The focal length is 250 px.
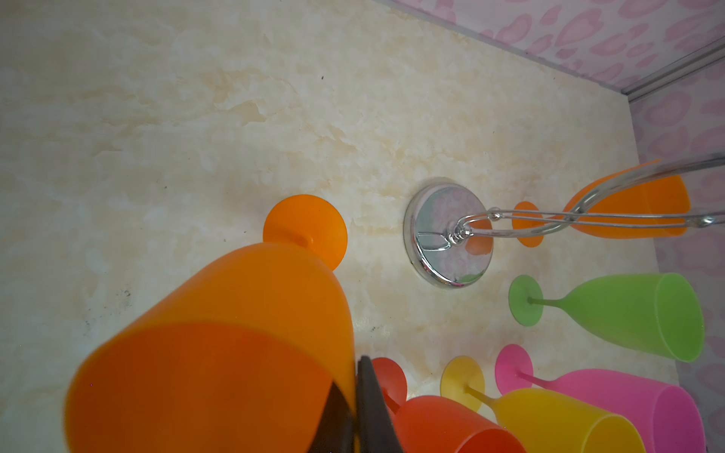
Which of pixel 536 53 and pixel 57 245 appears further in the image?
pixel 536 53

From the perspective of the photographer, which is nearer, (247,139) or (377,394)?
(377,394)

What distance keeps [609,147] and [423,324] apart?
588 millimetres

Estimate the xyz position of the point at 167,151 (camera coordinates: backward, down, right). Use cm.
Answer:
(-28.0, -7.7, -20.4)

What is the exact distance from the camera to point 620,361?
46.1 centimetres

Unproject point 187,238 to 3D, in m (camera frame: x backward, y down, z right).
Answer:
(-0.273, 0.012, -0.178)

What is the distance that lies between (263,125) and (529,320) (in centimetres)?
48.2

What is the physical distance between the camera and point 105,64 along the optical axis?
10.78 inches

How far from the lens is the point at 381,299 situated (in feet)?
1.089

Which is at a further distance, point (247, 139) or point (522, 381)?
point (522, 381)

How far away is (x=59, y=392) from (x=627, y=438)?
1.614ft

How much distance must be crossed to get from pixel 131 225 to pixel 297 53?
283 mm

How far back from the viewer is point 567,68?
578 millimetres

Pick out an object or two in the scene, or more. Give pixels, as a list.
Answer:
- orange wine glass [219,333]

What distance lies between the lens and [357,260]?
1.080 feet

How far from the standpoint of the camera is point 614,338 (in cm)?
28.1

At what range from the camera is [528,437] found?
22.5 cm

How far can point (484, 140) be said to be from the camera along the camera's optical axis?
437mm
